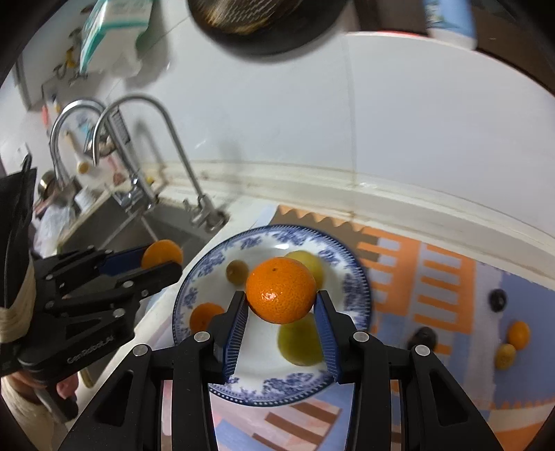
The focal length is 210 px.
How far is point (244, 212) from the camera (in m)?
0.354
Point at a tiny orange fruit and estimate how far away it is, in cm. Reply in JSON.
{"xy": [280, 291], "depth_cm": 10.5}
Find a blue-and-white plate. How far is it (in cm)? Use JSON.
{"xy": [264, 379], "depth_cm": 15.8}
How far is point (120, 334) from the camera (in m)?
0.080
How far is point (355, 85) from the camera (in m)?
0.181
